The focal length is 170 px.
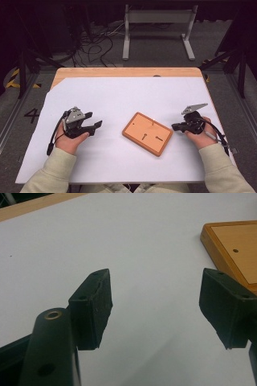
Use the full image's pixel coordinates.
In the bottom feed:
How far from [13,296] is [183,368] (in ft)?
0.626

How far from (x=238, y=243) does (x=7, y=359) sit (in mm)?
248

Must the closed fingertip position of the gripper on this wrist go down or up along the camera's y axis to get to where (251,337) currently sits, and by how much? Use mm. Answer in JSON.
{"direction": "down", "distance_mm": 25}

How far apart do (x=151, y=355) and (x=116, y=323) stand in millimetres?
46

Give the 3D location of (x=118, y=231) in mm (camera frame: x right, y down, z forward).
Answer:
(-15, -90, 272)

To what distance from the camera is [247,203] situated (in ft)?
1.032

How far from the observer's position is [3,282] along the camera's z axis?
0.216 meters

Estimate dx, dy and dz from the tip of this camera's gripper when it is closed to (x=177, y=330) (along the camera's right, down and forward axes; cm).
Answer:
(3.2, 4.4, 6.0)

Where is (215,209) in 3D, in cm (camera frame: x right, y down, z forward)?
(16.0, -14.7, 30.5)

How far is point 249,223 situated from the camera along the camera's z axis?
23.5 cm

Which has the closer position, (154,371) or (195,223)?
(154,371)

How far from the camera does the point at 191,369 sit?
14.3cm

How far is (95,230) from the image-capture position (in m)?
0.276

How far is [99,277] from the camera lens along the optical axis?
0.098 m

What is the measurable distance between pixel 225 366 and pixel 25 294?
0.215m

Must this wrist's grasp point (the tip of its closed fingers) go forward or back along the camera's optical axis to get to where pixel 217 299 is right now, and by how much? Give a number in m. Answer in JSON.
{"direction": "back", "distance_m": 0.020}

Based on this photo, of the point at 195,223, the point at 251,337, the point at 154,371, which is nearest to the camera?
the point at 251,337

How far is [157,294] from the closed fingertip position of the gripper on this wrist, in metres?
0.090

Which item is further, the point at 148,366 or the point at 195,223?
the point at 195,223

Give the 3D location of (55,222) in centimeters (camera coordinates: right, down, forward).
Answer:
(-11.7, -10.9, 29.4)

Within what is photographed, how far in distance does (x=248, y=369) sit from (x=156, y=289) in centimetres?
11.5

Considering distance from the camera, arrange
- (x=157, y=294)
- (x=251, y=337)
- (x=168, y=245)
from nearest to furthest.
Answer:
1. (x=251, y=337)
2. (x=157, y=294)
3. (x=168, y=245)

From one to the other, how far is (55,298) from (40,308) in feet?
0.057

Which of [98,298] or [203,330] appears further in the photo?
[203,330]

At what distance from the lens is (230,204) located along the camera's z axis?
12.41 inches

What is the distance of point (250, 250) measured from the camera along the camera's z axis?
0.200 meters

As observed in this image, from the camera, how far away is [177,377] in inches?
5.53
